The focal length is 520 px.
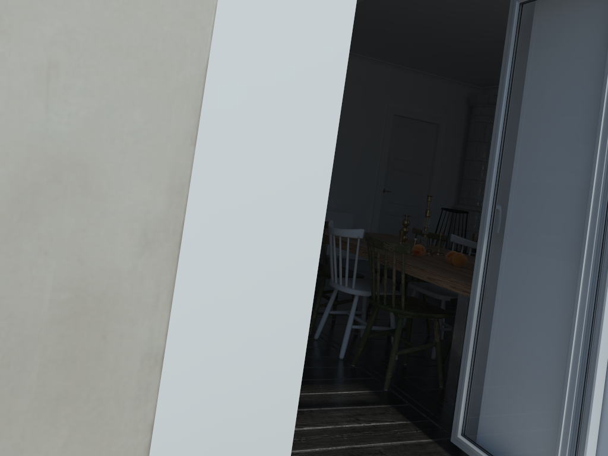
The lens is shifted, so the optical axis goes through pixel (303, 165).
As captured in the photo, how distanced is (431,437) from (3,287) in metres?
2.19

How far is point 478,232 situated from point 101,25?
813cm

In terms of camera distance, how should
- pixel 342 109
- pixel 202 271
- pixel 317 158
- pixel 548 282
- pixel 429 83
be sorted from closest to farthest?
pixel 202 271
pixel 317 158
pixel 342 109
pixel 429 83
pixel 548 282

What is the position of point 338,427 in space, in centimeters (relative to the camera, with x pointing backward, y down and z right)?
(-238, 119, 16)

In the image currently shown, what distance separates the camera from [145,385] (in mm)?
947

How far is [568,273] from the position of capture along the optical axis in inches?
598

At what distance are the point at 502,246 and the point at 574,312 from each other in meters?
14.2

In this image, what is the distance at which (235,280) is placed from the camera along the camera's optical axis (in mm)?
1105

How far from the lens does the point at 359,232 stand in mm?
3343

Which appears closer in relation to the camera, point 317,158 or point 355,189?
point 317,158

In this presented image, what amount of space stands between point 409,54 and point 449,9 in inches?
77.7

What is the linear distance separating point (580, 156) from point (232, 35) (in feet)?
55.3

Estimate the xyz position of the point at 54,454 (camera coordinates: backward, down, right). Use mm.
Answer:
(-889, 491, -424)

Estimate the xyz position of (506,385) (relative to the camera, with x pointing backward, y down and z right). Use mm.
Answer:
(-14128, 5928, 5463)

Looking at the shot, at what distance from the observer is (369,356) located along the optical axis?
3469mm

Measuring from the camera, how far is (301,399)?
2626mm

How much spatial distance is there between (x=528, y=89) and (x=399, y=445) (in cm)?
1524

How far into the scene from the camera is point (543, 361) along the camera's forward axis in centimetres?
1451

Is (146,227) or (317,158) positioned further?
(317,158)

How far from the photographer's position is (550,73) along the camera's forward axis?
15770 millimetres

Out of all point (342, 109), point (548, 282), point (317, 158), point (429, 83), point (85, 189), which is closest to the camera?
point (85, 189)

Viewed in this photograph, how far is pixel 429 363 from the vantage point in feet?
11.6

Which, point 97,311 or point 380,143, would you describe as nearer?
point 97,311
